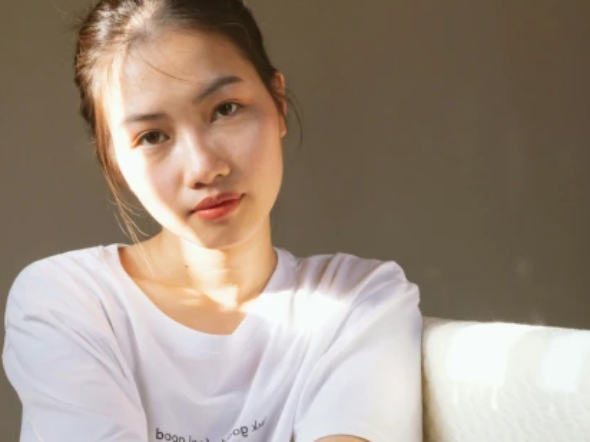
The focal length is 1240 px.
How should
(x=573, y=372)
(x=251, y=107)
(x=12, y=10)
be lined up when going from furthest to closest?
(x=12, y=10) → (x=251, y=107) → (x=573, y=372)

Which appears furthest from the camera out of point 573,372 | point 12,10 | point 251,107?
point 12,10

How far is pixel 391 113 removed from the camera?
3.64 meters

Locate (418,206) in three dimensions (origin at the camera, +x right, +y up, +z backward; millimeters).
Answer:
(368, 43, -3664)

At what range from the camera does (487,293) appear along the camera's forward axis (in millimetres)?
3738

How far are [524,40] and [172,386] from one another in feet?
9.26

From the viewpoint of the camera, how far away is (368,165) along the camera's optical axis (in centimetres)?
361

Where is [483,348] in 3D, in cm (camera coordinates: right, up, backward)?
(18, -12, -115)

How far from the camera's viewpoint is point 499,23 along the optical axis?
3.78 m

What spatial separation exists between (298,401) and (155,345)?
151 millimetres

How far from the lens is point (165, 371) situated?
3.96ft

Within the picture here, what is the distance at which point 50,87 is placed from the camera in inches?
132

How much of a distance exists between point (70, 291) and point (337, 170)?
2405 mm

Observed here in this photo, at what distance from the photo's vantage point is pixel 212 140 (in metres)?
1.17

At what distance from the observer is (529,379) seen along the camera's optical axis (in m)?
1.07

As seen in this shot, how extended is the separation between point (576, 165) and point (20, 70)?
1.70 m

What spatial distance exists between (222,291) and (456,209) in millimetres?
2488

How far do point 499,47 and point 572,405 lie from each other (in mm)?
2865

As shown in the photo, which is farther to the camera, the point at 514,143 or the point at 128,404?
the point at 514,143

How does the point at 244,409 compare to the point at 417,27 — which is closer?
the point at 244,409

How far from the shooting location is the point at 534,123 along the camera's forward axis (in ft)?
12.5

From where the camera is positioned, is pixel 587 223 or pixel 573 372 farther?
pixel 587 223

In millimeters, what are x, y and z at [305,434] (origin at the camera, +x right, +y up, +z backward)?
(10, -198, -1142)
